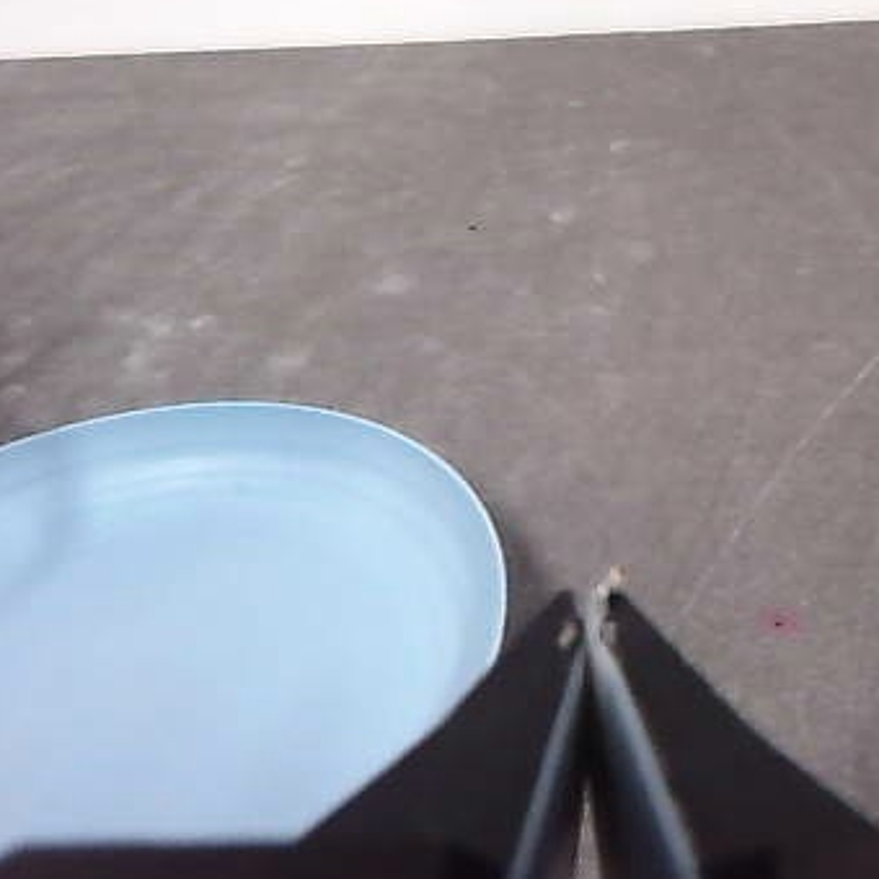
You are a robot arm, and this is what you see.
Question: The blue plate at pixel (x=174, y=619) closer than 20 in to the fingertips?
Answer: yes

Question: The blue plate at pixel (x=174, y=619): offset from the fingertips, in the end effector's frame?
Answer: left by 4.4 in; down by 3.8 in; forward by 6.1 in

